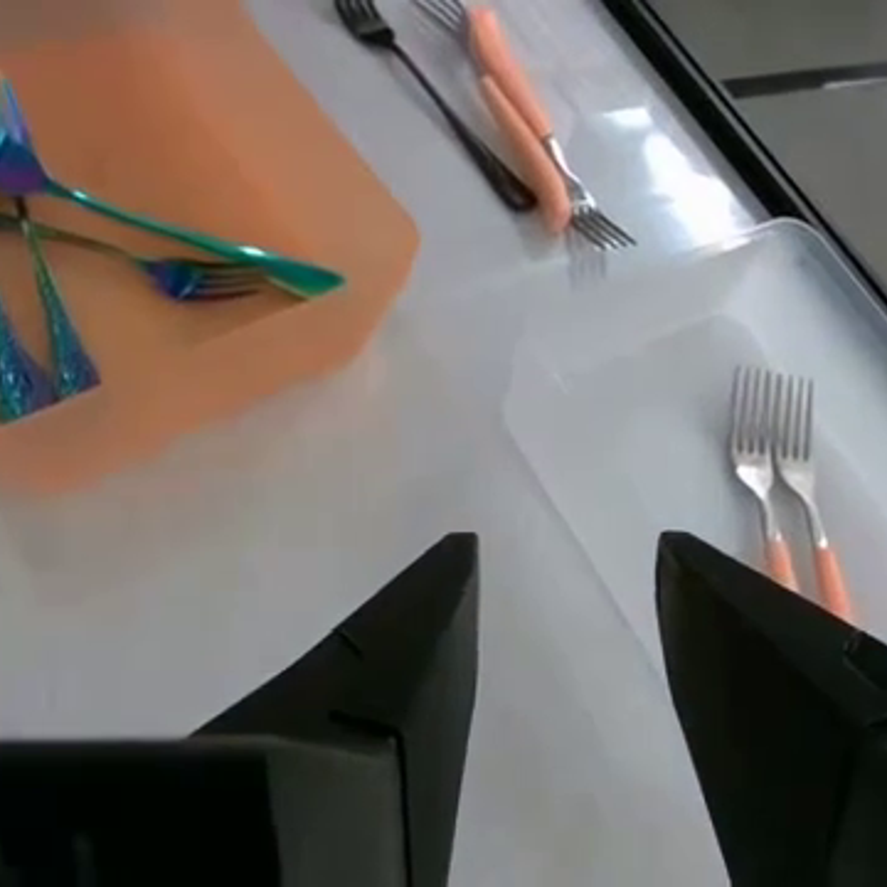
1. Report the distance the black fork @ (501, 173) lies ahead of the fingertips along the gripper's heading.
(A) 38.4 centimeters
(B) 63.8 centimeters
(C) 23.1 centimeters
(A) 38.4 centimeters
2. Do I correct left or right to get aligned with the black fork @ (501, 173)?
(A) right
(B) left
(B) left
